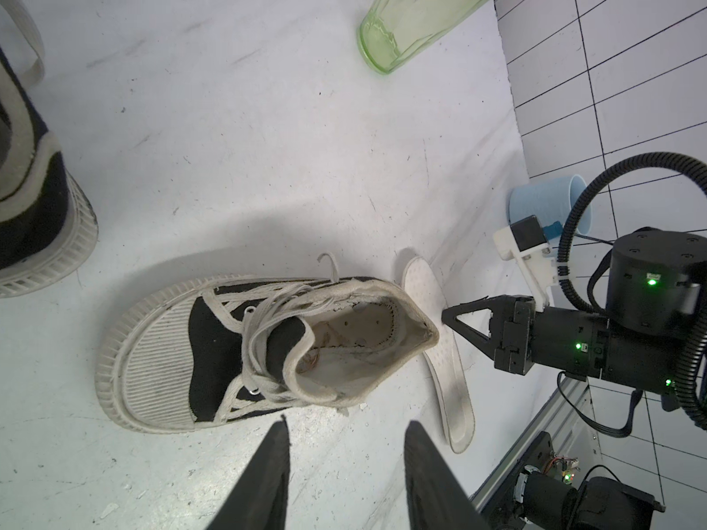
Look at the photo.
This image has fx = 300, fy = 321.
### Please determine whether pixel column 386, row 362 is closer to the camera than the shoe at column 150, row 358.
no

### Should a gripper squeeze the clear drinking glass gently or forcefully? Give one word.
Gently

### Given pixel column 64, row 438 and pixel column 675, row 280, return the one closer to the camera.
pixel column 64, row 438

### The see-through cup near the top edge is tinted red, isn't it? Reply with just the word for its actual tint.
Green

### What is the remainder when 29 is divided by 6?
The remainder is 5, because 6 times 4 is 24 and 29 minus 24 is 5.

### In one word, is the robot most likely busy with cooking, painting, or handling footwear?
Footwear

### Which one is deeper in the image, pixel column 132, row 147 or pixel column 271, row 140?
pixel column 271, row 140

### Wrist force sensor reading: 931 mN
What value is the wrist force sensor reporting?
It reads 931 mN.

### How far is pixel column 64, row 438 to the shoe at column 150, row 358? Give it in m. Leave out the unit.
0.072

